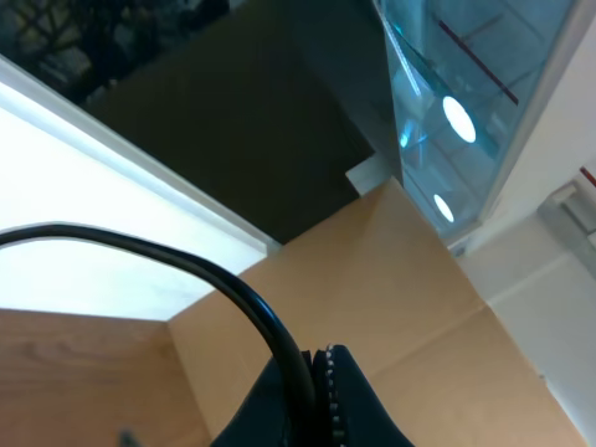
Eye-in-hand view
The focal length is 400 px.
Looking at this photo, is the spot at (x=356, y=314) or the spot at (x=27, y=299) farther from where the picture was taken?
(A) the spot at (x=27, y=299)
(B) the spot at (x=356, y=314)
(B)
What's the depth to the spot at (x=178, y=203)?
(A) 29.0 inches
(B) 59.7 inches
(A)
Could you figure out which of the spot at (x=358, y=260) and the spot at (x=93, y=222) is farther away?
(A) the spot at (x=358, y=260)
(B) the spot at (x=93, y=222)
(A)
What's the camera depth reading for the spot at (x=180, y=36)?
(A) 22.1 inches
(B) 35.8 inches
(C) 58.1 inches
(A)
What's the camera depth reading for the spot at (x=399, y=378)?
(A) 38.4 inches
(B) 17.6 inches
(A)
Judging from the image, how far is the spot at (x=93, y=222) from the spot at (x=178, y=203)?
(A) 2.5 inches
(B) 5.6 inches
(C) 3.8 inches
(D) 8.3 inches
(B)
